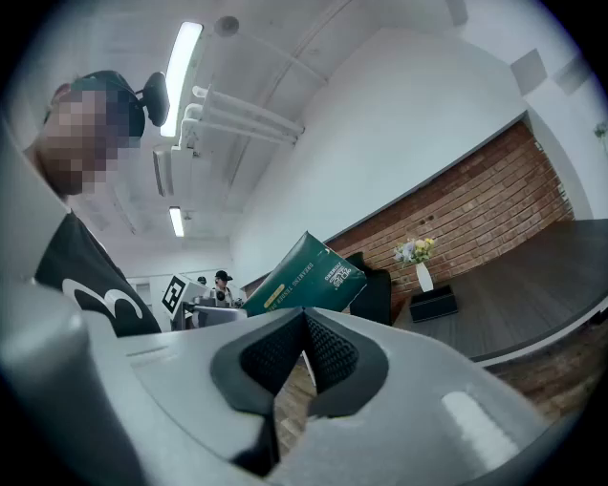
Input: Point (x=306, y=217): more than 2.9 ft from the lens or not?
Output: yes
Input: For the packet located at (x=307, y=276) and point (x=279, y=164), which is farther from the camera?
Output: Point (x=279, y=164), by depth.
Input: Judging from the image, how far is the packet located at (x=307, y=276) from point (x=231, y=199) (feet)?
Output: About 9.7 ft apart.
Input: Is point (x=231, y=199) located more distant from the camera compared to point (x=264, y=162)?
Output: yes
Input: Next, the distance between point (x=264, y=162) and point (x=385, y=231). Use feet.
Output: It's about 6.6 ft.
Input: Please identify which of point (x=326, y=271) and point (x=385, y=231) is nearest the camera.
Output: Point (x=326, y=271), by the look of it.
